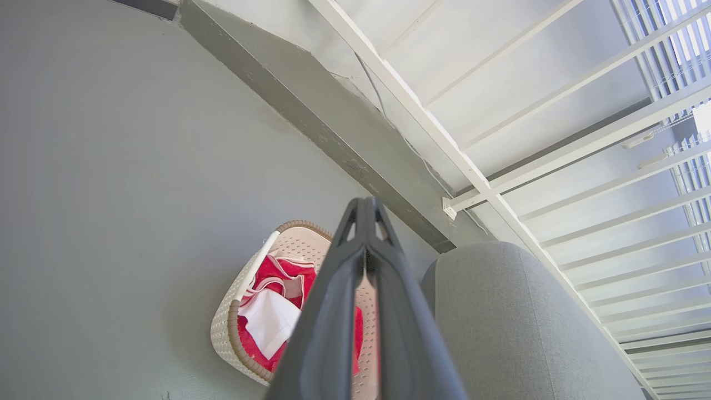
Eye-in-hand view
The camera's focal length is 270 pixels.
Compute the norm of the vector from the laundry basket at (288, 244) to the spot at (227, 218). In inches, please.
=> 5 in or so.
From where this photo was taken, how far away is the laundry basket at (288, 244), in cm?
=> Its depth is about 49 cm.
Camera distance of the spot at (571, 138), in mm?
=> Looks like 923 mm.
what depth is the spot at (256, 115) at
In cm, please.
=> The camera is 68 cm from the spot at (256, 115).
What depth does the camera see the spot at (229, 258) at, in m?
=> Depth: 0.48 m.
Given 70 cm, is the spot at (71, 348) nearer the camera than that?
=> yes
